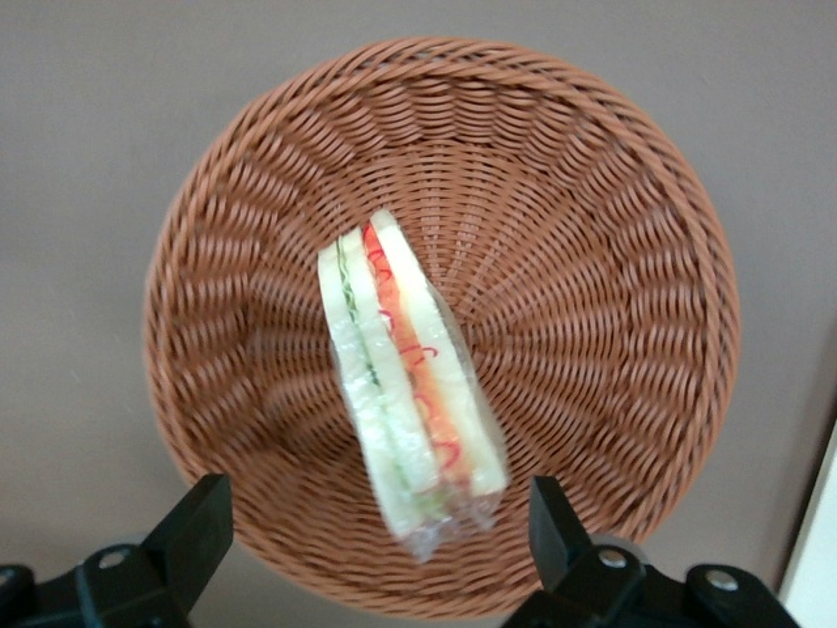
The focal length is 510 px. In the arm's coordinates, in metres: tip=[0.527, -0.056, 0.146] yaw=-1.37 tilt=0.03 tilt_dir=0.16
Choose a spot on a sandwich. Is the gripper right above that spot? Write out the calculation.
Sandwich: pixel (404, 394)
Going straight down, the gripper lands at: (389, 451)
Offset right in the image ≈ 0.006 m
Offset up in the image ≈ 0.020 m
Image right, in the arm's axes = (cos(yaw), sin(yaw)) = (cos(-1.37), sin(-1.37)) = (0.199, -0.980)
Image up, in the arm's axes = (-sin(yaw), cos(yaw)) = (0.980, 0.199)
Move = offset right · image right + offset up · image up = 0.006 · (0.199, -0.980) + 0.020 · (0.980, 0.199) = (0.021, -0.002) m
New position = tip + move = (0.527, -0.056) + (0.021, -0.002) = (0.548, -0.058) m
Length of the move = √(0.021² + (-0.002)²) = 0.021 m
Lined up (within 0.02 m)? 0.021 ≥ 0.02, so no
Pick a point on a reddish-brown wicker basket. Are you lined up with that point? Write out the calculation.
Reddish-brown wicker basket: pixel (590, 262)
Going straight down, the gripper lands at: (389, 451)
Offset right in the image ≈ 0.108 m
Offset up in the image ≈ 0.067 m
Image right, in the arm's axes = (cos(yaw), sin(yaw)) = (cos(-1.37), sin(-1.37)) = (0.199, -0.980)
Image up, in the arm's axes = (-sin(yaw), cos(yaw)) = (0.980, 0.199)
Move = offset right · image right + offset up · image up = 0.108 · (0.199, -0.980) + 0.067 · (0.980, 0.199) = (0.087, -0.093) m
New position = tip + move = (0.527, -0.056) + (0.087, -0.093) = (0.614, -0.149) m
Length of the move = √(0.087² + (-0.093)²) = 0.127 m
Lined up (within 0.02 m)? 0.127 ≥ 0.02, so no
